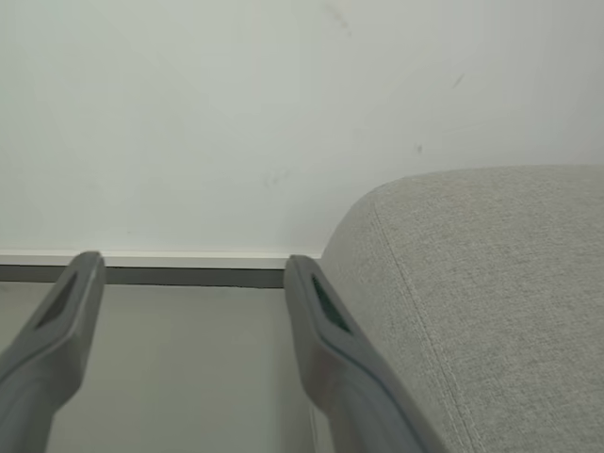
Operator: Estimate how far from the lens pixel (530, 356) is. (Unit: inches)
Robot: 10.1 in
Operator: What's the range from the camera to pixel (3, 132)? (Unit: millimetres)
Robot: 608 mm
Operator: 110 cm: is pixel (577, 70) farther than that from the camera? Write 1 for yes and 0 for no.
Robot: 0
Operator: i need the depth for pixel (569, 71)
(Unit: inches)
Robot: 25.3 in
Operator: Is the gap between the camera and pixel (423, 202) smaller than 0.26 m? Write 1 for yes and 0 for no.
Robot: 0
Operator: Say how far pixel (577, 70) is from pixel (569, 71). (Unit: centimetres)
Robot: 0.9 cm
